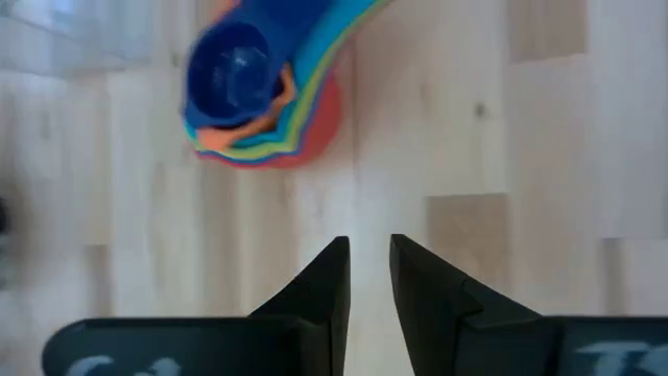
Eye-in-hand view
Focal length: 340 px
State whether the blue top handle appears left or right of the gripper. left
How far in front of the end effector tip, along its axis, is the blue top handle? 9.7 cm
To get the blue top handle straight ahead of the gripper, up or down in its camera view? up
